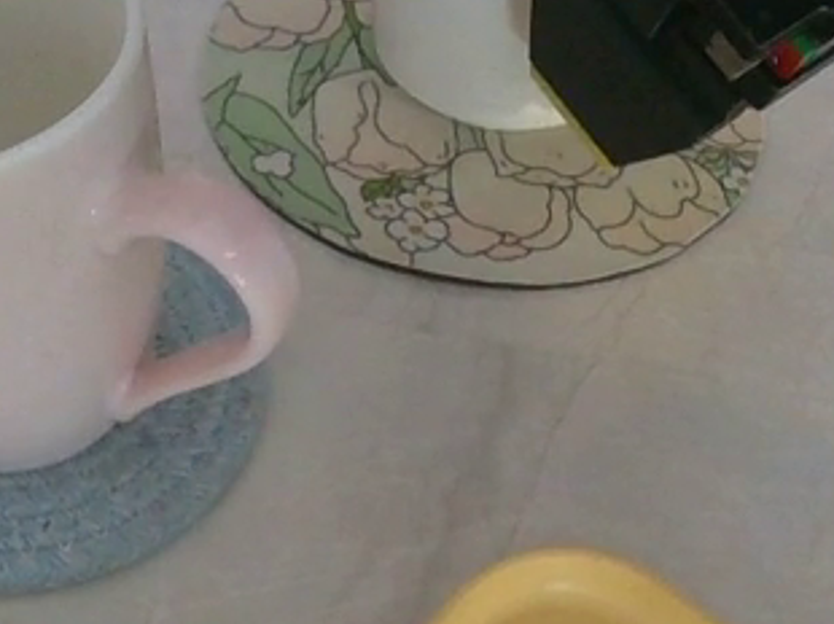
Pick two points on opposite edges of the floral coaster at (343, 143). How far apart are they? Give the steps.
True size ≈ 16.9 cm
Edge pixels: (210, 27), (689, 247)
Size in pixels = √((689 − 210)² + (247 − 27)²) = 527 px
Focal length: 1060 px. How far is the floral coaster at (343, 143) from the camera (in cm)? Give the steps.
Distance from the camera = focal length × true size / size in pixels = 1060 × 16.9 / 527 = 34.0 cm
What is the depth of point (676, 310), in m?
0.301
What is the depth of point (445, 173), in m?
0.317
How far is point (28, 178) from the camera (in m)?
0.160
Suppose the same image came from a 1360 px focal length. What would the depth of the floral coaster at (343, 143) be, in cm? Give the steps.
Distance from the camera = focal length × true size / size in pixels = 1360 × 16.9 / 527 = 43.6 cm
